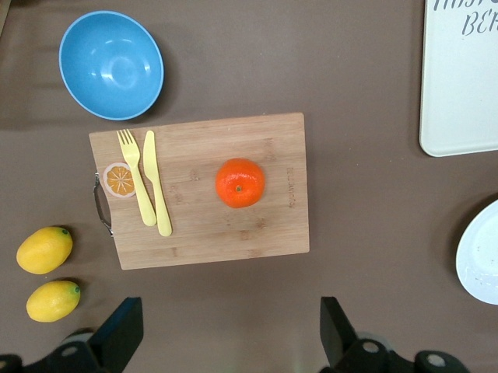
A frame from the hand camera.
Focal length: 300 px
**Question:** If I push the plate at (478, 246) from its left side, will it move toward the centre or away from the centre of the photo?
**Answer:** Away from the centre.

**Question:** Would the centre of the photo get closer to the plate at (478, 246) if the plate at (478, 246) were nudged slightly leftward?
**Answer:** Yes.

